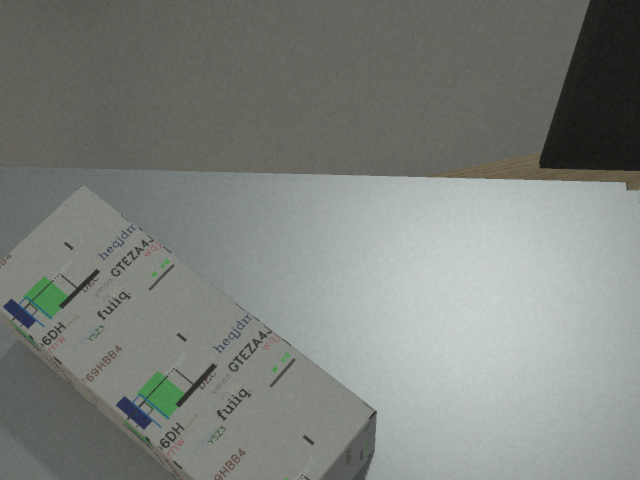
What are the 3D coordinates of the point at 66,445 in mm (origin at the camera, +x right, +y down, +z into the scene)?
(-140, 113, 512)

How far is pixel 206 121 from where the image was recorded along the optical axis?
6.887 ft

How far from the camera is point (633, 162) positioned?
2.793 feet

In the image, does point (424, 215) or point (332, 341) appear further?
point (424, 215)

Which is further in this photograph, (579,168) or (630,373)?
(579,168)

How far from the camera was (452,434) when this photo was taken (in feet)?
1.664

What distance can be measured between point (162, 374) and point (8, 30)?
2000 millimetres

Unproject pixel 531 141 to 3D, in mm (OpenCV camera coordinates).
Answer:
(464, -216, 2041)

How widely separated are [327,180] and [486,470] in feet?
0.678

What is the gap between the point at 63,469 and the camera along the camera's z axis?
506 millimetres

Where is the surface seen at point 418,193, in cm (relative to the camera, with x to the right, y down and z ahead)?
(6.1, -2.9, 57.8)

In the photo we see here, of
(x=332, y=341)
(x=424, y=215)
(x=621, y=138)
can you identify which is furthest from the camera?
(x=621, y=138)

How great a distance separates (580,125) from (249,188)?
355 mm

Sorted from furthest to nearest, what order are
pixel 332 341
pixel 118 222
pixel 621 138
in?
pixel 621 138, pixel 332 341, pixel 118 222

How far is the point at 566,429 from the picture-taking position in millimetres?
506

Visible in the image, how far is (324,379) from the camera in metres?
0.447

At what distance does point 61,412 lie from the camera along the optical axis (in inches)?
20.53

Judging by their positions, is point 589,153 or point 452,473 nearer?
point 452,473

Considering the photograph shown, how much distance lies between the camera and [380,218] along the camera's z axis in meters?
0.571

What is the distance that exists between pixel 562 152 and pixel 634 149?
0.063 meters

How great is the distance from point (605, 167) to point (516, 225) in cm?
33.6

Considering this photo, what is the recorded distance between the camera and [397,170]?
202.0cm

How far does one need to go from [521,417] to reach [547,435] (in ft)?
0.054
